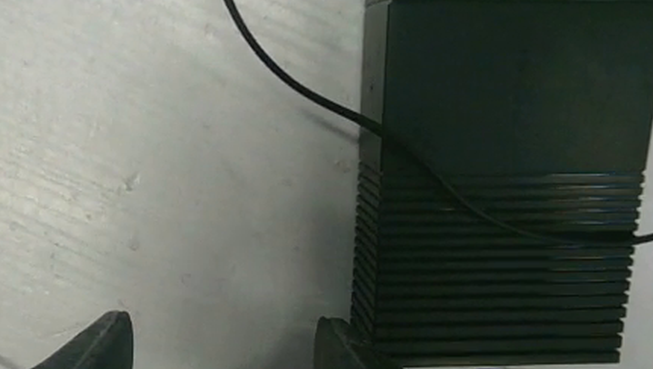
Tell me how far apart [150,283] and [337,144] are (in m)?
0.066

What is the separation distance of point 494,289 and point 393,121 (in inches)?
1.96

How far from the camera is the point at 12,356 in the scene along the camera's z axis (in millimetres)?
180

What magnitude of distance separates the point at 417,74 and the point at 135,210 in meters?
0.083

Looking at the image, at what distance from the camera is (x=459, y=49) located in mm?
157

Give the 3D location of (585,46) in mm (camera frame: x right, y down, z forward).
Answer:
(58, -31, 162)

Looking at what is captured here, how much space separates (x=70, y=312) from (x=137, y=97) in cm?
6.5

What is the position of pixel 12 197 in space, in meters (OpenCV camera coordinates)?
(-0.087, 0.003, 0.172)

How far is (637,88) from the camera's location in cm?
16.6

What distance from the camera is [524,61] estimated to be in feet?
0.525

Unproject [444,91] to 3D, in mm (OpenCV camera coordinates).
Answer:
(26, -21, 158)

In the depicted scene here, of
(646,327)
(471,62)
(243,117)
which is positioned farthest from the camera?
(646,327)

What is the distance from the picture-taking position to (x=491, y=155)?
0.163m

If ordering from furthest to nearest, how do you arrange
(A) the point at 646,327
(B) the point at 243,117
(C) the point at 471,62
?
1. (A) the point at 646,327
2. (B) the point at 243,117
3. (C) the point at 471,62

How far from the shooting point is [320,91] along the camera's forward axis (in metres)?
0.180

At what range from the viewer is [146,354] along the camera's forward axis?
0.186 metres

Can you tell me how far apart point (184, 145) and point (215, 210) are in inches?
0.79

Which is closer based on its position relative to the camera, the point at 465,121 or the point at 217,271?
the point at 465,121

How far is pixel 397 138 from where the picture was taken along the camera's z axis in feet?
0.520

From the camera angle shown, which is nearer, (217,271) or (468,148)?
(468,148)

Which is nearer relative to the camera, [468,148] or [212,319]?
[468,148]

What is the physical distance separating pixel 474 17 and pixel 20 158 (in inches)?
4.73

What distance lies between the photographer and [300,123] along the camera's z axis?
0.181 m
